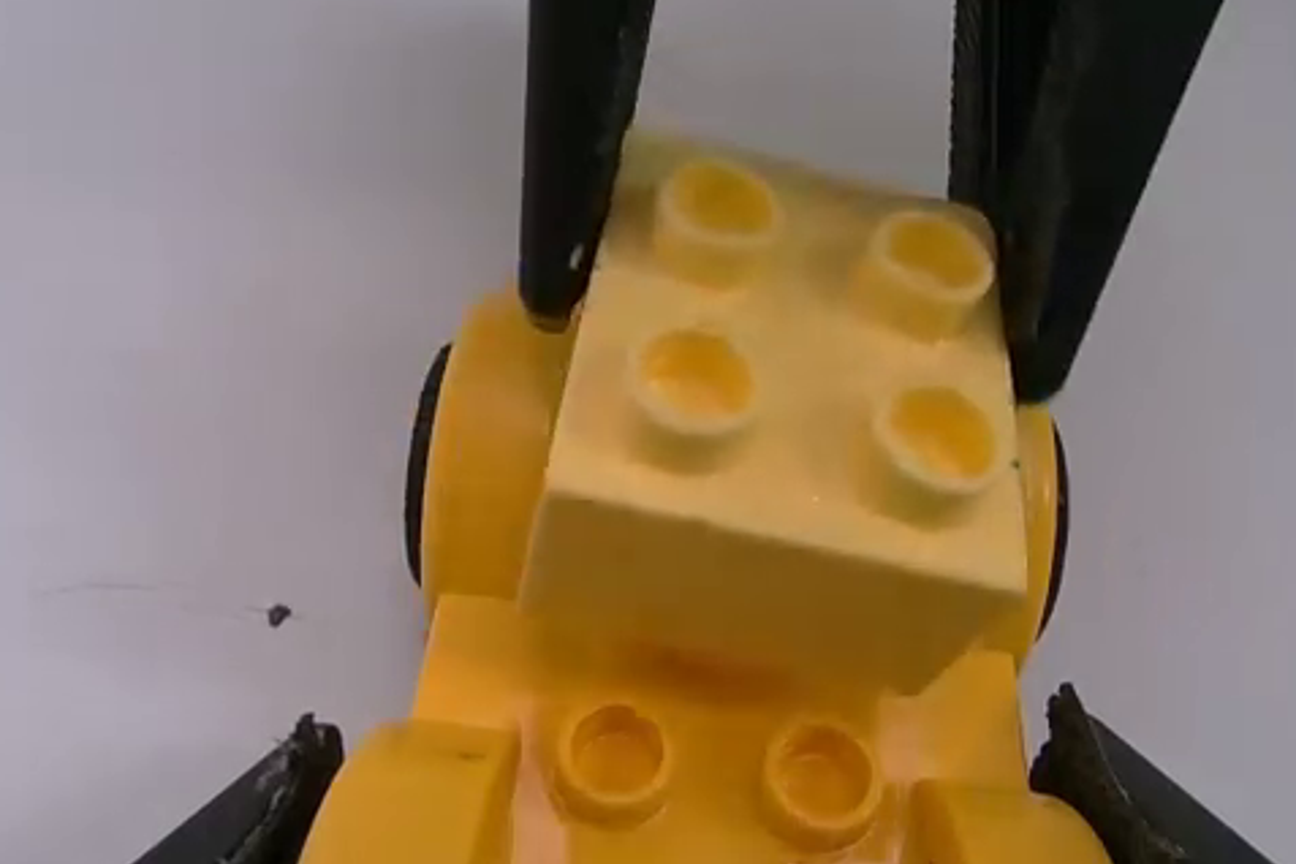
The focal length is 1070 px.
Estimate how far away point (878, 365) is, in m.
0.082
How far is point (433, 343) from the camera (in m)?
0.139
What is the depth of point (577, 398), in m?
0.077
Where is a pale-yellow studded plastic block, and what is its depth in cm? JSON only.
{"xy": [783, 487], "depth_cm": 7.5}
